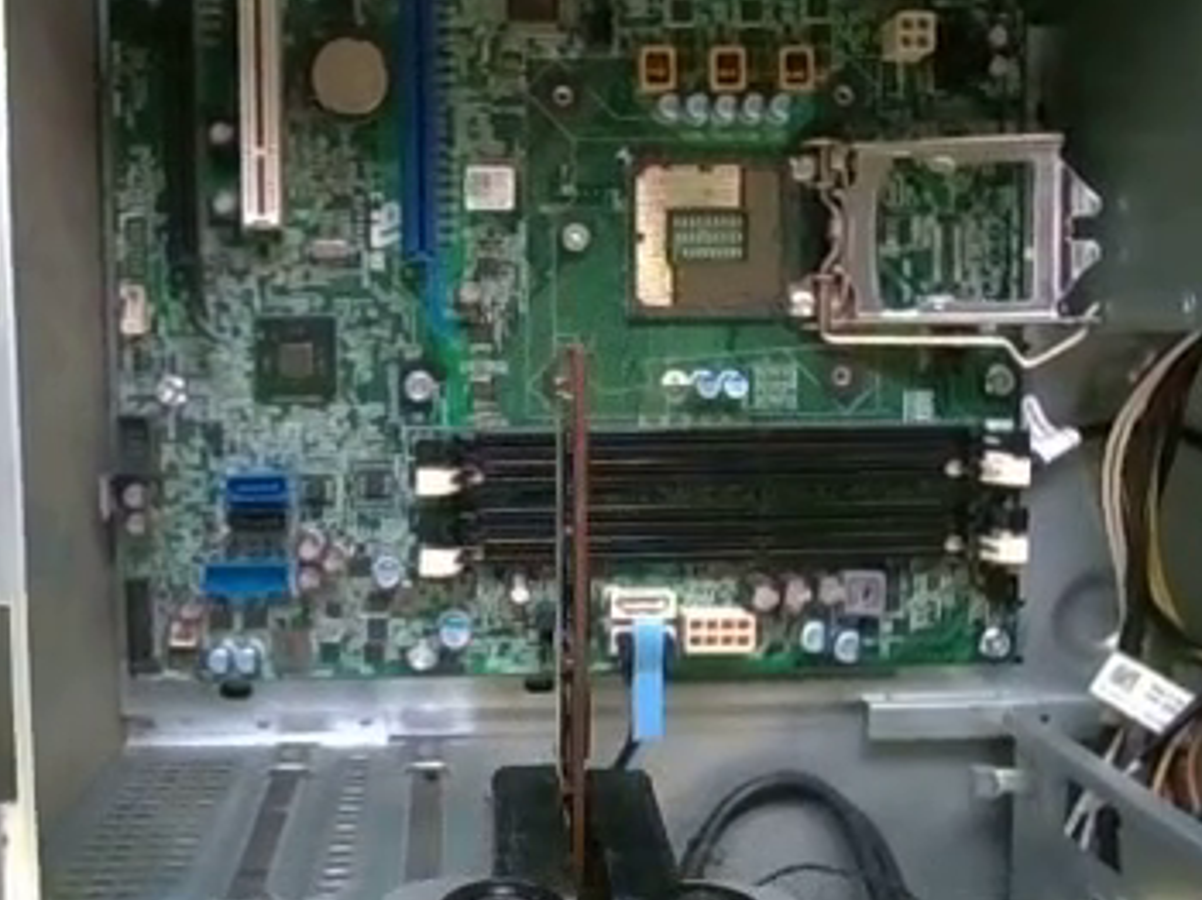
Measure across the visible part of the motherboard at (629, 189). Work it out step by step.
True size ~ 24.4 cm
Edge pixels: (110, 196), (1051, 184)
Apparent size = sqrt((1051 - 110)**2 + (196 - 184)**2) = 941 px
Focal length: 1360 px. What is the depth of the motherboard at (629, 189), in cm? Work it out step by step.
Distance = focal length * true size / apparent size = 1360 * 24.4 / 941 = 35.3 cm
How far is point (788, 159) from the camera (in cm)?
36.3
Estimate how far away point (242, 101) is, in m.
0.350
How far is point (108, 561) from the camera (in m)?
0.359
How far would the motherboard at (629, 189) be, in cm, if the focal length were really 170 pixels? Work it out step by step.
Distance = focal length * true size / apparent size = 170 * 24.4 / 941 = 4.4 cm
